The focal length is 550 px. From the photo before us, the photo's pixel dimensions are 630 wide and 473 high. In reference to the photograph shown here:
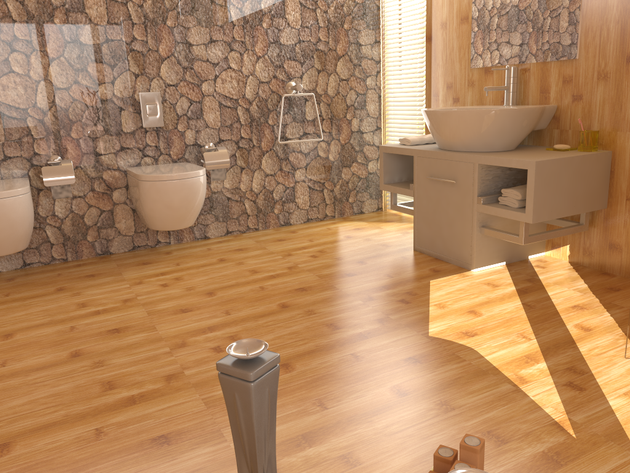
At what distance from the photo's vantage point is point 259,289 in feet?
8.43

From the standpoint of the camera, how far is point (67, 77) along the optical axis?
296cm

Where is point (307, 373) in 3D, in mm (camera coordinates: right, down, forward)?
(-23, 445, 1774)

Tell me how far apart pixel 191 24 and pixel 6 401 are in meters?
2.34

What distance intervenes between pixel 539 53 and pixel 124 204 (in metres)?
2.42

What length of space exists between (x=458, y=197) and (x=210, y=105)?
63.8 inches

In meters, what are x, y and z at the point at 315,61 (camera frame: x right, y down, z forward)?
(0.00, -1.16, 3.63)

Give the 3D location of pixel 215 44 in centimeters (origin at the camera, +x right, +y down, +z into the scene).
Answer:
(-60, -116, 330)

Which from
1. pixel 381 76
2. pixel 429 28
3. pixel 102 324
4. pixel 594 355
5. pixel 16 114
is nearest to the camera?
pixel 594 355

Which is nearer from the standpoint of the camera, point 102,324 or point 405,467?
point 405,467

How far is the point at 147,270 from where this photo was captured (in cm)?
294

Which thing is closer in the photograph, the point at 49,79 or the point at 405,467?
the point at 405,467

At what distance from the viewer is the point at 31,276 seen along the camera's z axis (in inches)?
115

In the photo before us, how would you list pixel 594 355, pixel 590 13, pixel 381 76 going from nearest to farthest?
1. pixel 594 355
2. pixel 590 13
3. pixel 381 76

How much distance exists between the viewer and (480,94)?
123 inches

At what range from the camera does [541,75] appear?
275 cm

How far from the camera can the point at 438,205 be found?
9.33ft

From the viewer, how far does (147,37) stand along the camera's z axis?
311 cm

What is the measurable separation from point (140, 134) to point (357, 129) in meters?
1.50

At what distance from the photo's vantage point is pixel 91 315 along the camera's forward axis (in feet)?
7.71

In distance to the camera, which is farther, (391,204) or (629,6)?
(391,204)

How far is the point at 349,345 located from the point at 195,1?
2.31 meters

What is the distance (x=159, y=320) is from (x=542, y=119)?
205 centimetres
